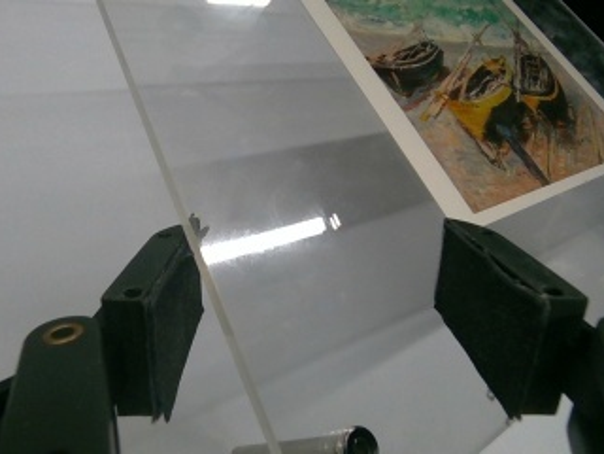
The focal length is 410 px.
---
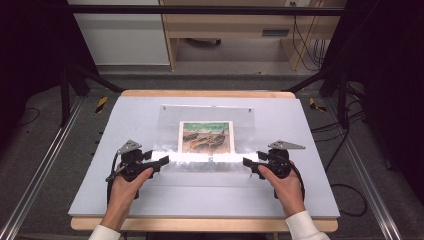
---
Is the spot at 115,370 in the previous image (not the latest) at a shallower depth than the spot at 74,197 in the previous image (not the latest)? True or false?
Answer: true
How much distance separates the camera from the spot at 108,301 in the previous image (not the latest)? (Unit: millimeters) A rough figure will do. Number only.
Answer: 66
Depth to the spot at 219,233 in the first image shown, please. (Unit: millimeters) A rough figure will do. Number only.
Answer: 190
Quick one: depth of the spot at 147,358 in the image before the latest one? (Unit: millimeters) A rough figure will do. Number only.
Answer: 68
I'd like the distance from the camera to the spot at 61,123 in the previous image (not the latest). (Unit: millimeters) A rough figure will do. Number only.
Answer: 199
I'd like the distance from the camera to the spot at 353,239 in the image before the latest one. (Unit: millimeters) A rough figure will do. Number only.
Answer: 222
